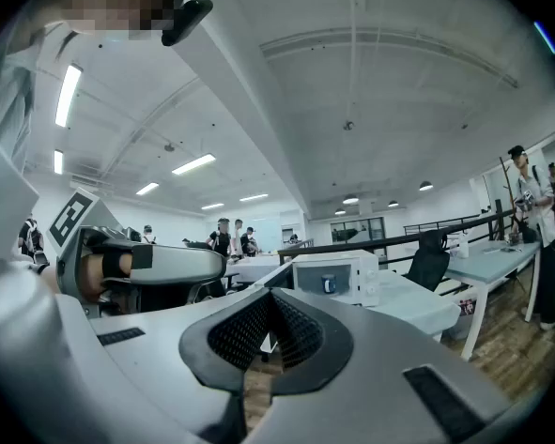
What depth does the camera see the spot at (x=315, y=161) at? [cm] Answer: 418 cm.
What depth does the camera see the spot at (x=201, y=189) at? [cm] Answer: 544 cm.
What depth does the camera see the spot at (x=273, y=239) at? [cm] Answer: 581 cm.
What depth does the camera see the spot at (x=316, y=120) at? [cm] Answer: 258 cm.
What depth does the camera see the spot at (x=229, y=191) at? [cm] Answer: 596 cm.
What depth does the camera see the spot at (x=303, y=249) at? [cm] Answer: 146 cm.
